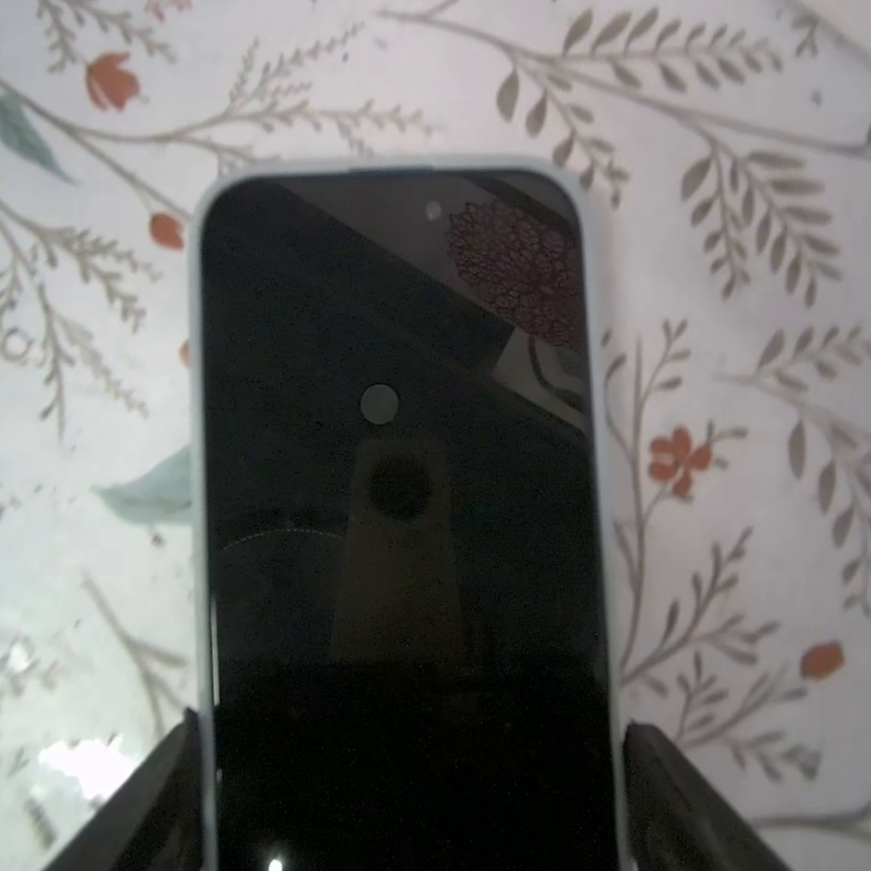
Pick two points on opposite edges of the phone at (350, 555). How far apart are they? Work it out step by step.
Physical span ~ 7.7 cm
Edges: (196, 560), (607, 549)
Span in pixels = sqrt((607 - 196)**2 + (560 - 549)**2) = 411 px
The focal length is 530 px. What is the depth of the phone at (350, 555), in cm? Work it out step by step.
Depth = focal length * physical span / span in pixels = 530 * 7.7 / 411 = 9.9 cm
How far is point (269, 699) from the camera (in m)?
0.10
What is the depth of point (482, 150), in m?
0.11
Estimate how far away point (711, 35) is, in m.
0.11
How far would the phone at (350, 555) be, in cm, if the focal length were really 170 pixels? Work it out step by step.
Depth = focal length * physical span / span in pixels = 170 * 7.7 / 411 = 3.2 cm
